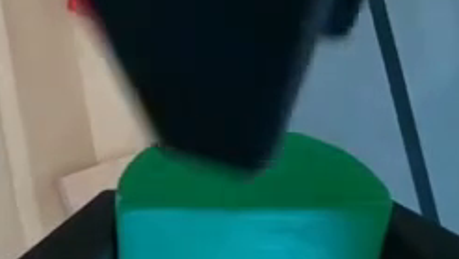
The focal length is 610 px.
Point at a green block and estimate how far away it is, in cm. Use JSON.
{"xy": [249, 248], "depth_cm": 9.0}
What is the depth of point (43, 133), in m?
0.41
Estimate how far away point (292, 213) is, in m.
0.09
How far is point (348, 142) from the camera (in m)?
1.66
